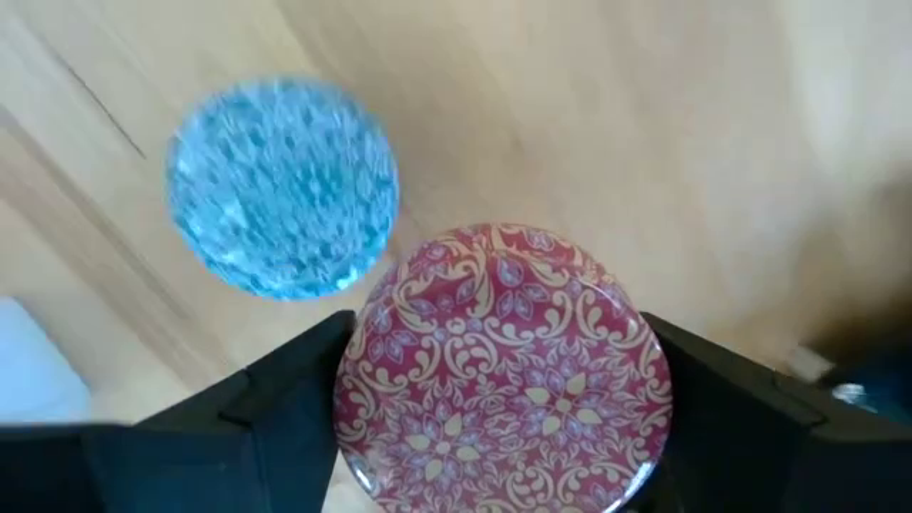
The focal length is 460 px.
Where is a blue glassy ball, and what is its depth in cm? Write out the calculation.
Position in the image: (281, 188)
Edge pixels: (167, 189), (398, 189)
Apparent size = 398 - 167 = 231 px
Physical size ~ 6.1 cm
Depth = focal length * physical size / apparent size = 460 * 6.1 / 231 = 12.1 cm
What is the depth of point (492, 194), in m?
0.17
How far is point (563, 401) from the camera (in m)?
0.08
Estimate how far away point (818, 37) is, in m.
0.15
